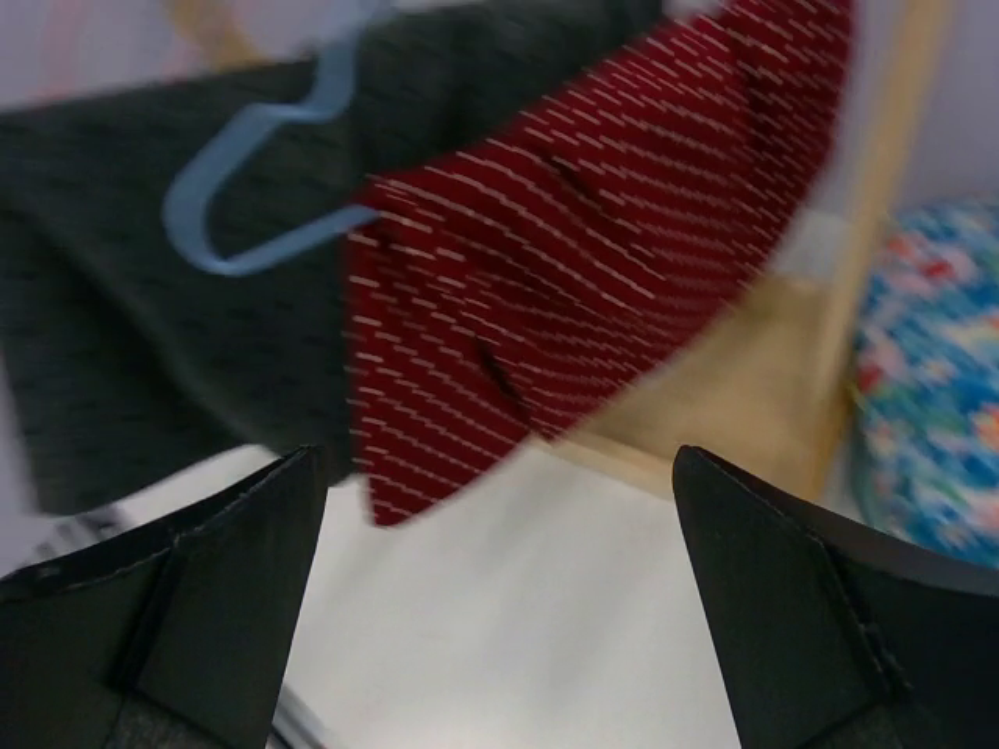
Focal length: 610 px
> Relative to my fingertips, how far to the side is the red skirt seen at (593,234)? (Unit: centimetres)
right: 4.6
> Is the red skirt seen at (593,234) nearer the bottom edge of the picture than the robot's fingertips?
no
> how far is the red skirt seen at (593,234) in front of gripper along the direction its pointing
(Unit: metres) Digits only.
0.171
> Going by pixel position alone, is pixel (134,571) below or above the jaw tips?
below
